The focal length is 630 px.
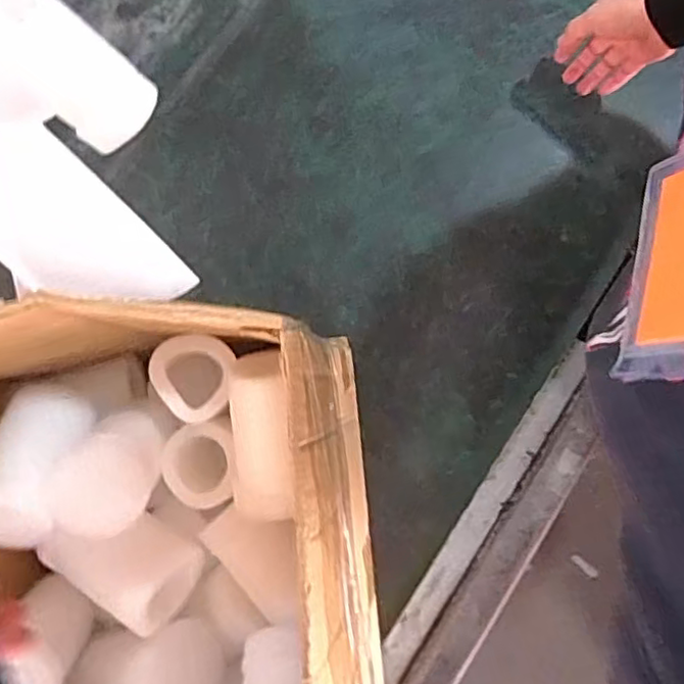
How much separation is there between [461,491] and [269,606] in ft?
0.834

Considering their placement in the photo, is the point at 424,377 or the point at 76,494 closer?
the point at 76,494

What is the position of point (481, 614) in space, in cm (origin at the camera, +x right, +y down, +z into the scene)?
(14.0, 26.1, 65.4)

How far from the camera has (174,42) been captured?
2.435ft

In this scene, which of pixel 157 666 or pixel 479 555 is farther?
pixel 479 555

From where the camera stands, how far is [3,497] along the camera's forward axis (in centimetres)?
47.3

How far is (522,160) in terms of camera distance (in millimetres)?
693

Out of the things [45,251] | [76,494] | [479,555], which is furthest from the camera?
[479,555]

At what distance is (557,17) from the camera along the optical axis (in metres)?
0.690

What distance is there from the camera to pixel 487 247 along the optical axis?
0.689 metres

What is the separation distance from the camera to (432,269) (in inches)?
27.30

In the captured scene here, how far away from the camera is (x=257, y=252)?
2.333 ft

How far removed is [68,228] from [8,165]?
3.18 inches

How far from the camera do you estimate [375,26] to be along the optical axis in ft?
2.349

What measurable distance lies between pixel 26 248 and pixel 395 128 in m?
0.401

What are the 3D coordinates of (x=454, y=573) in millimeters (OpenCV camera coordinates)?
(117, 228, 671)

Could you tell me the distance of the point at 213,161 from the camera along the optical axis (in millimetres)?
728

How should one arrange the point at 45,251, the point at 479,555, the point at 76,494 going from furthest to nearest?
the point at 479,555, the point at 45,251, the point at 76,494

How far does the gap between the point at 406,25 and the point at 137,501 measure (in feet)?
1.925

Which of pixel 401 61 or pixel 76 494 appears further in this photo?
pixel 401 61

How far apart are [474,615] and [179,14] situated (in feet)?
2.458

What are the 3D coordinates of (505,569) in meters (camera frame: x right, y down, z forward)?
(0.168, 0.224, 0.664)

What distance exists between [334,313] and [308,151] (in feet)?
0.639
